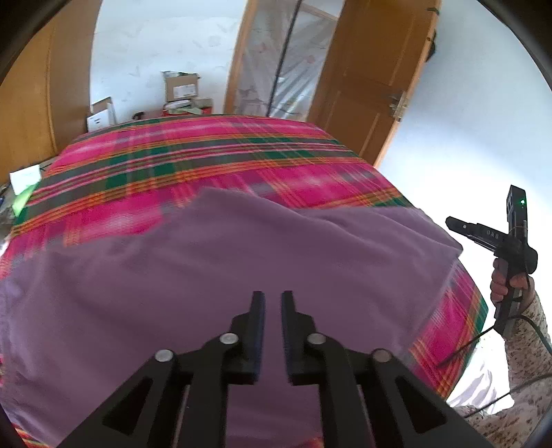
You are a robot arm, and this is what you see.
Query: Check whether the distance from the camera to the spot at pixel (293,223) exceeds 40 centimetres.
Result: no
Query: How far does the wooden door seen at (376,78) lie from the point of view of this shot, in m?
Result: about 0.883 metres
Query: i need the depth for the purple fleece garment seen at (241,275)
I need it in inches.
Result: about 6.6 inches
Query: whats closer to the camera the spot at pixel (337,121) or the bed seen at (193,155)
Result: the bed seen at (193,155)
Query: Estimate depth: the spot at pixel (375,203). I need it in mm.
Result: about 343 millimetres
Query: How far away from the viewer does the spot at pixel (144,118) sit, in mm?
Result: about 1014 millimetres
